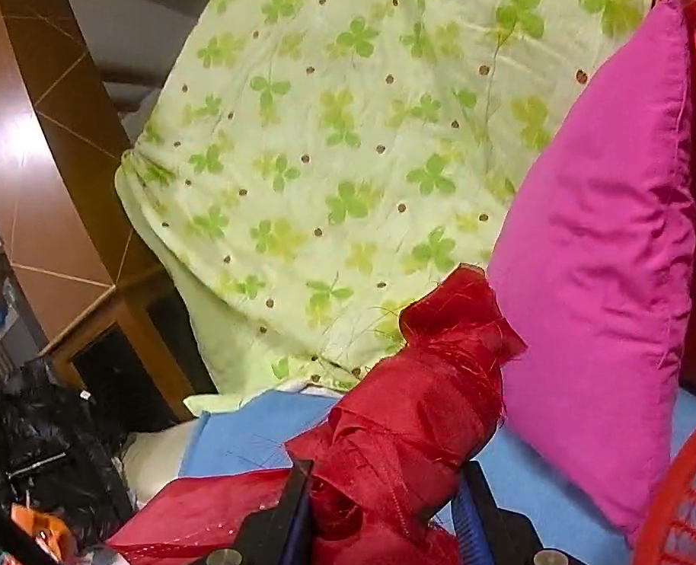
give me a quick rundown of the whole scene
The gripper jaws are at the bottom, around a bunched-up piece of sheer red fabric with frayed edges. Behind it are a light green leaf-print cloth and a pink pillow on a blue surface. Brown wooden furniture and a black plastic bag are off to the left.
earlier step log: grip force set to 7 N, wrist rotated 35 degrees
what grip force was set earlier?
7 N
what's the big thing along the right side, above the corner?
a bright pink pillow
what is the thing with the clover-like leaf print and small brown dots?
It's a large light green cloth, like a sheet or blanket.
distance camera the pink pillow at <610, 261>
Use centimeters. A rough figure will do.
28
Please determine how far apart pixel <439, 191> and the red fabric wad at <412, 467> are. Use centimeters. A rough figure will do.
94
